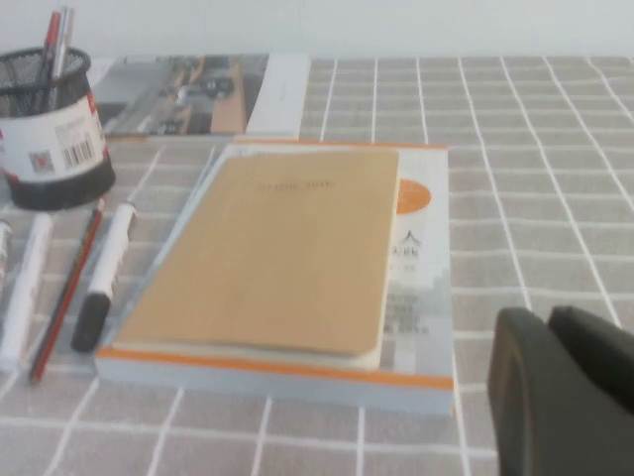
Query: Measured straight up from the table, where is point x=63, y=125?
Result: 6.4 centimeters
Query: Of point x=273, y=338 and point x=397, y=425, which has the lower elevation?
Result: point x=397, y=425
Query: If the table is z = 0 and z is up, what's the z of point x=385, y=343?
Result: 1.8 centimeters
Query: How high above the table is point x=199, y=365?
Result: 1.7 centimeters
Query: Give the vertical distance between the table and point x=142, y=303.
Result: 2.2 centimeters
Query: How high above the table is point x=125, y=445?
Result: 0.0 centimeters
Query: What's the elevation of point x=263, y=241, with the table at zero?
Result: 2.8 centimeters
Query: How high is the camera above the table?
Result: 24.4 centimeters
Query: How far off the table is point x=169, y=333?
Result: 2.4 centimeters
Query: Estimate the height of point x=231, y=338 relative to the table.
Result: 2.7 centimeters
